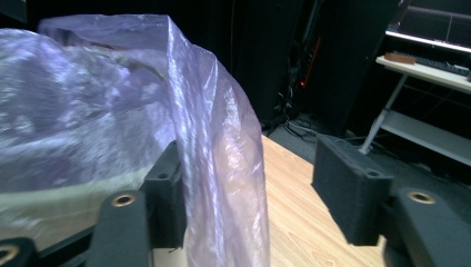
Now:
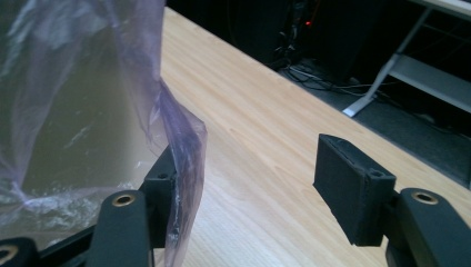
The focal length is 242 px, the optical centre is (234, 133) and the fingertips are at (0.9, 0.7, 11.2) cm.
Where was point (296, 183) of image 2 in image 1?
[306, 246]
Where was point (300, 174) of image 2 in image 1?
[309, 238]
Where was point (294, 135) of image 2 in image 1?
[301, 203]
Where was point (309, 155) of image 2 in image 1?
[315, 221]
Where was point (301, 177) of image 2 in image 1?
[310, 241]
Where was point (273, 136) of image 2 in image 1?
[285, 205]
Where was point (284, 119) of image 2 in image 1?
[292, 189]
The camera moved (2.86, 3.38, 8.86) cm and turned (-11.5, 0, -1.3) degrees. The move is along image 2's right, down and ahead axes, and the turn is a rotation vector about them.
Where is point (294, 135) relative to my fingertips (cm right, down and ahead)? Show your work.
In image 1: (301, 203)
Lens distortion: small
Without the rotation = (301, 203) rotated by (11.5, 0, 1.3) degrees = (298, 154)
Disparity in y = 154 - 135 = 19 px
Pixels from centre = 154 - 133 = 21 px
Depth = (focal length · move down - pixels from centre · move ahead) / disparity = (242 · 3.38 - 21 · 8.86) / 19 = (817.96 - 186.06) / 19 = 631.9 / 19 = 33.3 cm
Right of the camera = (x - centre x) · depth / focal length = (294 - 234) · 33.3 / 242 = 8.3 cm
Down from the camera = (y - centre y) · depth / focal length = (135 - 133) · 33.3 / 242 = 0.3 cm
Offset = (right, down, depth) - fingertips = (8.3, 0.3, 33.3) - (0.9, 0.7, 11.2) = (7.4, -0.4, 22.1) cm
Would closing now pinch that exact spot? no
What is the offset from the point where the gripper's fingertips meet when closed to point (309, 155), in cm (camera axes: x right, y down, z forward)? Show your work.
In image 1: (315, 221)
Lens distortion: small
Without the rotation = (315, 221) rotated by (11.5, 0, 1.3) degrees = (310, 171)
Disparity in y = 171 - 155 = 16 px
Pixels from centre = 171 - 133 = 38 px
Depth = (focal length · move down - pixels from centre · move ahead) / disparity = (242 · 3.38 - 38 · 8.86) / 16 = (817.96 - 336.68) / 16 = 481.28 / 16 = 30.1 cm
Right of the camera = (x - centre x) · depth / focal length = (309 - 234) · 30.1 / 242 = 9.3 cm
Down from the camera = (y - centre y) · depth / focal length = (155 - 133) · 30.1 / 242 = 2.7 cm
Offset = (right, down, depth) - fingertips = (9.3, 2.7, 30.1) - (0.9, 0.7, 11.2) = (8.4, 2.0, 18.9) cm
Would closing now pinch that exact spot? no
